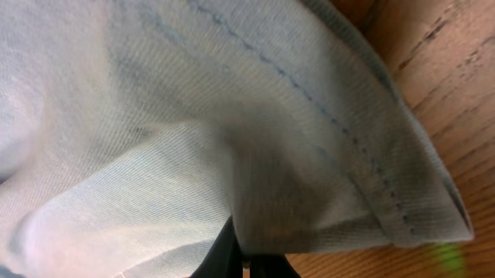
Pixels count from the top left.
Query: What two moves in the plane perpendicular to the gripper's axis would put the TCP in line with the cloth near (x=198, y=111)?
Result: It needs 0.5in left and 1.9in up.
Query: The cloth near (x=198, y=111) is how far from the camera?
Result: Estimated at 2.9in.
